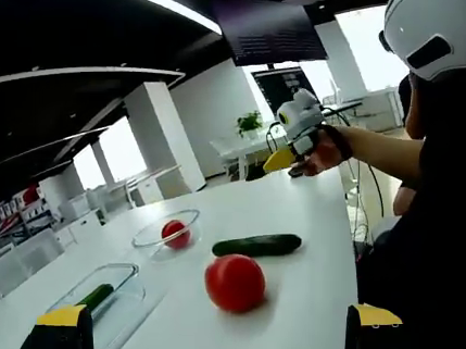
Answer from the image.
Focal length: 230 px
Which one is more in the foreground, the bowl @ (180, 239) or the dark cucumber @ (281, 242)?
Between the bowl @ (180, 239) and the dark cucumber @ (281, 242), the lens is nearest to the dark cucumber.
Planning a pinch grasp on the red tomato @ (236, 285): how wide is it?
In reality, the red tomato @ (236, 285) is 0.069 m wide.
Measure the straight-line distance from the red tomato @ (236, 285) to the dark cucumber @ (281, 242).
A straight line from the red tomato @ (236, 285) to the dark cucumber @ (281, 242) would be 0.124 m long.
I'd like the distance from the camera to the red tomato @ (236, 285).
The red tomato @ (236, 285) is at a depth of 0.241 m.
